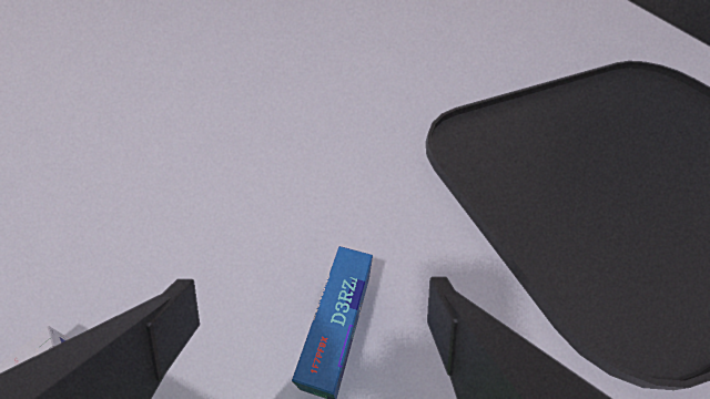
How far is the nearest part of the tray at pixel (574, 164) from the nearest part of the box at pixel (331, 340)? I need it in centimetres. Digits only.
8.9

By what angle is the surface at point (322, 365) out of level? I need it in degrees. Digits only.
0

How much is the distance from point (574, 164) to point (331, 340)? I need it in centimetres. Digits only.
24.6

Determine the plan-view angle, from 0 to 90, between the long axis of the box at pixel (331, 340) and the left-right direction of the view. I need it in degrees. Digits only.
74

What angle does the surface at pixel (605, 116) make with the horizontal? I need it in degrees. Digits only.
0

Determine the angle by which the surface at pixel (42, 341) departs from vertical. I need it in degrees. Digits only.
63

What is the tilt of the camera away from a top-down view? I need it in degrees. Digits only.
37

